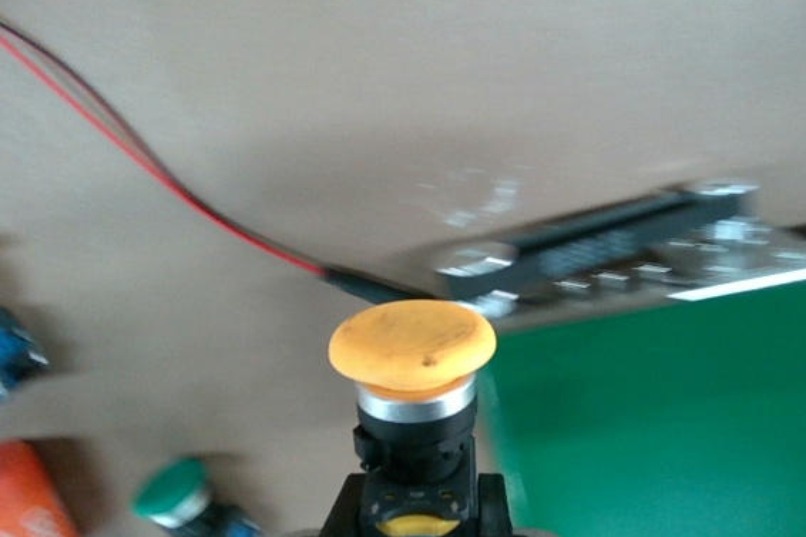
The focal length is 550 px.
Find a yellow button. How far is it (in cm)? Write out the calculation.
Pixel: (409, 346)
Edges: (329, 346), (494, 346)
Size in pixels = 494 - 329 = 165 px
Physical size ≈ 3.9 cm
Distance = focal length × physical size / size in pixels = 550 × 3.9 / 165 = 13.0 cm
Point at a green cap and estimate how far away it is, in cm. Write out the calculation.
Pixel: (175, 496)
Edges: (158, 473), (189, 519)
Size in pixels = √((189 - 158)² + (519 - 473)²) = 55 px
Physical size ≈ 3.1 cm
Distance = focal length × physical size / size in pixels = 550 × 3.1 / 55 = 31.0 cm
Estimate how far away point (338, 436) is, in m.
0.30
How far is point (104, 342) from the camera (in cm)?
28.3
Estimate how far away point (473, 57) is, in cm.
22.7
